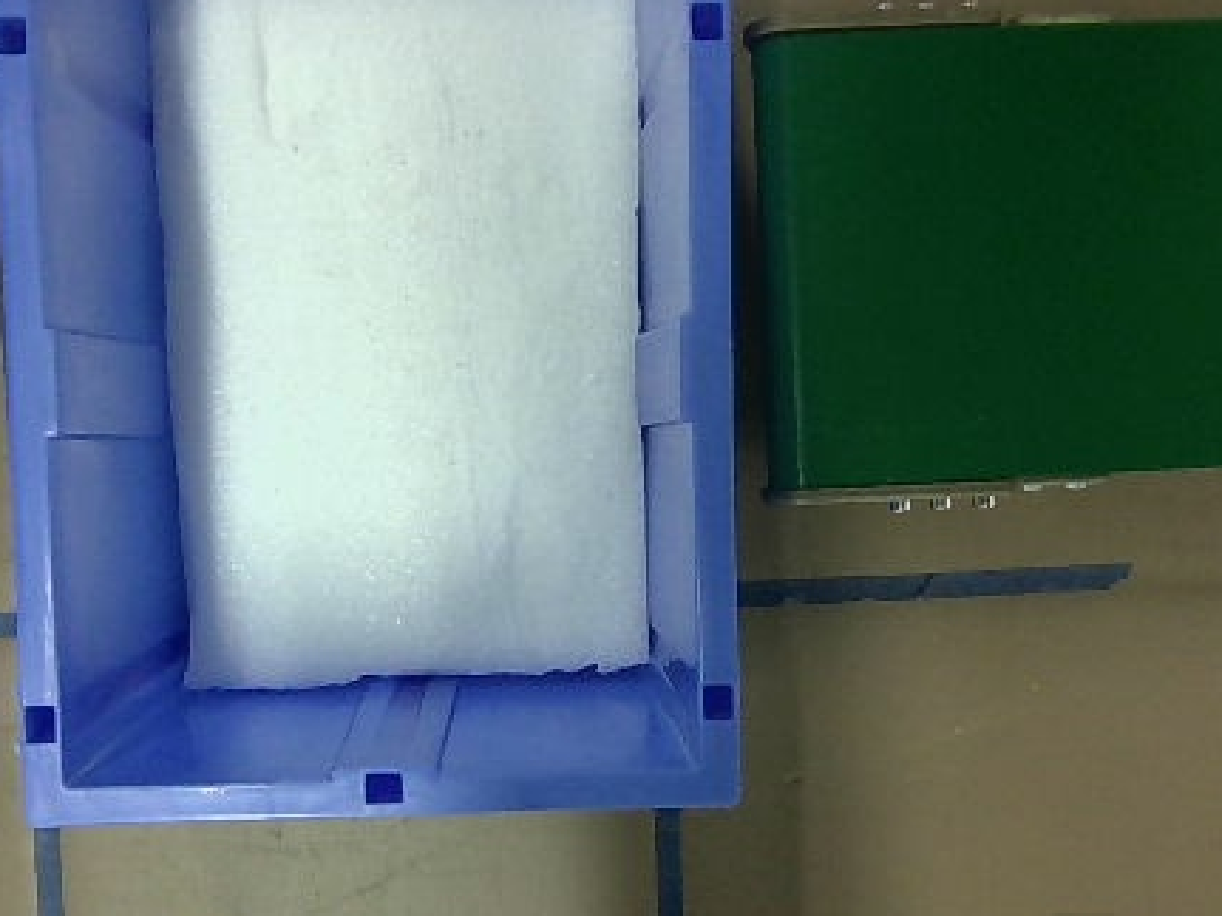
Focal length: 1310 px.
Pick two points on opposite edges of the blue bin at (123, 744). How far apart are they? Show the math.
Actual size: about 20.3 cm
Opposite edges: (3, 318), (728, 298)
Apparent size = sqrt((728 - 3)^2 + (318 - 298)^2) = 725 px
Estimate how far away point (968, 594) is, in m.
0.515
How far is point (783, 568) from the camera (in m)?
0.512
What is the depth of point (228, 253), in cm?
46.7
